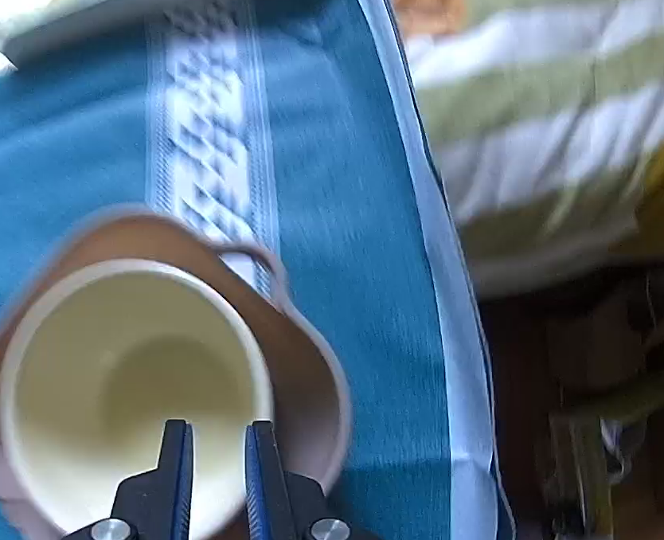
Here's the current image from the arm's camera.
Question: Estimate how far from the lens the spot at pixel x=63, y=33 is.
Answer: ~28.2 cm.

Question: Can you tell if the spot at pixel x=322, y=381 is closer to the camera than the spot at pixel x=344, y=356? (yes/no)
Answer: Yes.

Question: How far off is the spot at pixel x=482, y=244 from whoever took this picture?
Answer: ~49.0 cm.

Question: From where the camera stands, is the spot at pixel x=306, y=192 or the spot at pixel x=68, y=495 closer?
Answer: The spot at pixel x=68, y=495.

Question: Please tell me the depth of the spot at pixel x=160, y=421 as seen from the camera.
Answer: ~21.4 cm.

